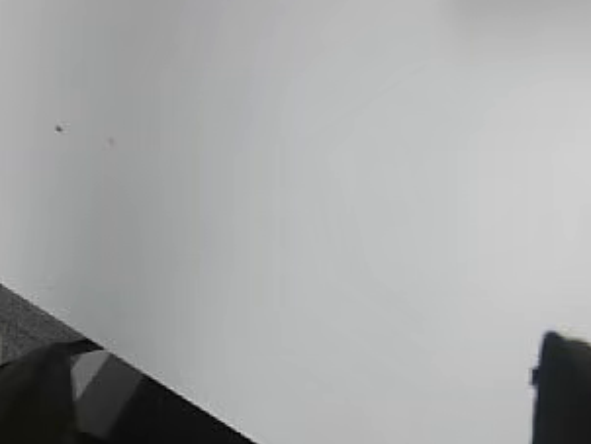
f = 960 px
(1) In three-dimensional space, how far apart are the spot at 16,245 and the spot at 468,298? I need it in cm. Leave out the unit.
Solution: 15.4
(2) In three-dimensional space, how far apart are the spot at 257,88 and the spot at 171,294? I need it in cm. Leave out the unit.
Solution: 7.7
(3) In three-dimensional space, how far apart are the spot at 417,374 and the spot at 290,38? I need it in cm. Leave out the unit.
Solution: 9.2
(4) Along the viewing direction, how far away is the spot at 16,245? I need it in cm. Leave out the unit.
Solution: 31.1
